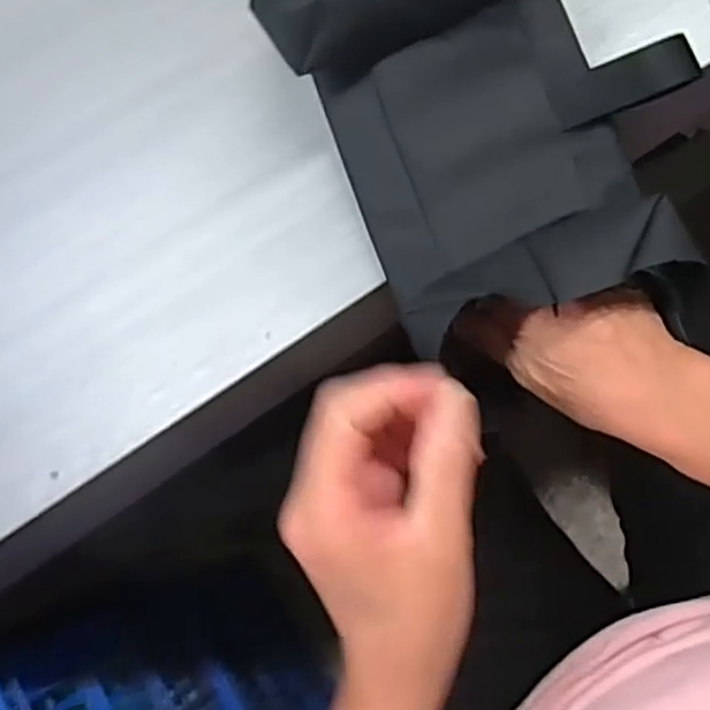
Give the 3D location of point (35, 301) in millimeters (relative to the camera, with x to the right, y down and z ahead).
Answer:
(-167, -34, 468)

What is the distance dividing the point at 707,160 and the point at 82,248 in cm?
75.9

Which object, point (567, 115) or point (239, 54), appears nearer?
point (567, 115)

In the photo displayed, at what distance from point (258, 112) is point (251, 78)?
0.022 metres

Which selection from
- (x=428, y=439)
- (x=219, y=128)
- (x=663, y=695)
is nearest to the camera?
(x=428, y=439)

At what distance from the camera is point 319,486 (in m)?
0.310

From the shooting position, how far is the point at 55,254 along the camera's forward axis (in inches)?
18.35

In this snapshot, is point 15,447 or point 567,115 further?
point 15,447

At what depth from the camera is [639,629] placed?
43.6 centimetres

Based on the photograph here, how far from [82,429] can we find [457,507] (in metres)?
0.238

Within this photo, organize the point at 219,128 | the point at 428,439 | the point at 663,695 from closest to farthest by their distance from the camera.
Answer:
the point at 428,439, the point at 663,695, the point at 219,128

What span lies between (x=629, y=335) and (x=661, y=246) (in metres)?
0.047

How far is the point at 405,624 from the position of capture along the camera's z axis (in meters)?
0.308

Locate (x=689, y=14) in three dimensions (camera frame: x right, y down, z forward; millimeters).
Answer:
(198, -203, 410)

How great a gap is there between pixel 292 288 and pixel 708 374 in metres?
0.227

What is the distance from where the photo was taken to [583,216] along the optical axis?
1.284 ft

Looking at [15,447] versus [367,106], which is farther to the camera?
[15,447]

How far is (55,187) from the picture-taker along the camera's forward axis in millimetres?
467

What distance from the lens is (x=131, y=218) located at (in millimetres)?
462

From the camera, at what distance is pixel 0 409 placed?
46.7 cm

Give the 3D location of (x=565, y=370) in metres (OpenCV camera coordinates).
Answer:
(0.106, 0.007, 0.374)

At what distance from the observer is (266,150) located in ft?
1.453

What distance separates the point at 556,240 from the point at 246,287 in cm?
17.5
